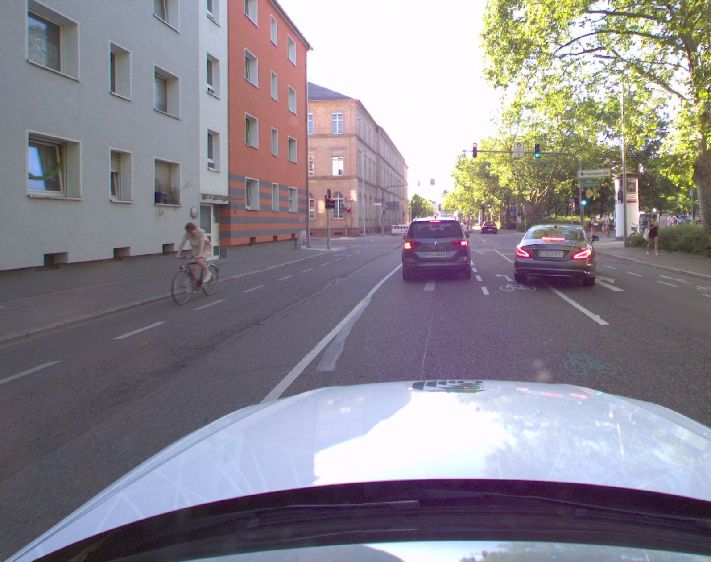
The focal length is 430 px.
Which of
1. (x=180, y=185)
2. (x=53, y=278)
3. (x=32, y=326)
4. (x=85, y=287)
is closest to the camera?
(x=32, y=326)

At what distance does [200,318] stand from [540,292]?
21.0ft

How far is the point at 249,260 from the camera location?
1886cm

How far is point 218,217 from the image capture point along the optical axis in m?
18.2

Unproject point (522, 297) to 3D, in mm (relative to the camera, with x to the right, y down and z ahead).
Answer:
(3257, 341, 8024)

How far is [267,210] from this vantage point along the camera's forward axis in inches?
846

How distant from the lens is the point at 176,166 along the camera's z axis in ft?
48.8

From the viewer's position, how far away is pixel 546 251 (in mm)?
8814

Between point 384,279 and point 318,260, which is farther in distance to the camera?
point 318,260

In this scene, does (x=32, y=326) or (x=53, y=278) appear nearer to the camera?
(x=32, y=326)

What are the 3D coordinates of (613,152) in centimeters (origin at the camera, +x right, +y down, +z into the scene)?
(3091, -1486, 4563)

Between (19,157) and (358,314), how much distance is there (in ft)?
25.2

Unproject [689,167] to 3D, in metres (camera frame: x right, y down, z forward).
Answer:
(12.05, -3.92, 13.24)

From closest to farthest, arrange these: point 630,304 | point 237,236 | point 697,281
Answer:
point 630,304 < point 697,281 < point 237,236

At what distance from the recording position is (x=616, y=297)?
7.78 m

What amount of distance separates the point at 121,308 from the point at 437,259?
21.4ft

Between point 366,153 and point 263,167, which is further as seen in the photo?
point 366,153

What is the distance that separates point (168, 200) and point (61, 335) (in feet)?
25.1

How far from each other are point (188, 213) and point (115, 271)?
325cm

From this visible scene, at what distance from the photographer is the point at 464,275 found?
10892 millimetres

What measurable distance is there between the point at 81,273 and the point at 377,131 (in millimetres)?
47127

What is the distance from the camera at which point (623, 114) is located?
53.3ft

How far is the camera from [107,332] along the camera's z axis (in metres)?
7.63
